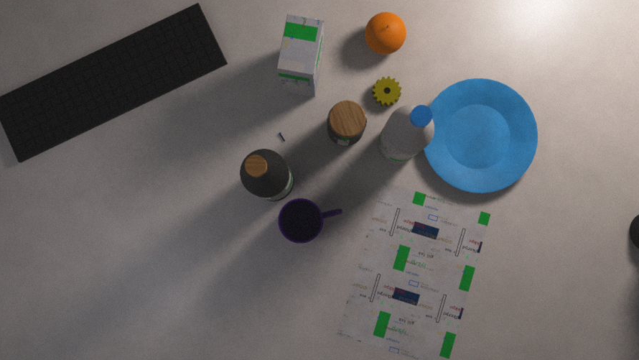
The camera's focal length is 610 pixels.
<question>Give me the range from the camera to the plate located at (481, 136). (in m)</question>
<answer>The camera is 1.152 meters from the plate located at (481, 136).</answer>
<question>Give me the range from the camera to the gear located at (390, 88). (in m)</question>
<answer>The camera is 1.143 meters from the gear located at (390, 88).</answer>
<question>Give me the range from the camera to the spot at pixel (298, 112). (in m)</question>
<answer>The camera is 1.164 meters from the spot at pixel (298, 112).</answer>
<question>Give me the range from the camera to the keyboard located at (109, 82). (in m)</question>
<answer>The camera is 1.158 meters from the keyboard located at (109, 82).</answer>
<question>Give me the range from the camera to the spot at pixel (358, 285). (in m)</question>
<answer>The camera is 1.138 meters from the spot at pixel (358, 285).</answer>
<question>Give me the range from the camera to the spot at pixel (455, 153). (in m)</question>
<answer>The camera is 1.150 meters from the spot at pixel (455, 153).</answer>
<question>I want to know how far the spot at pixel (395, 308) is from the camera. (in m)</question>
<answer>The camera is 1.134 meters from the spot at pixel (395, 308).</answer>
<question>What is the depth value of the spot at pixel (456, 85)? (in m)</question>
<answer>About 1.144 meters.</answer>
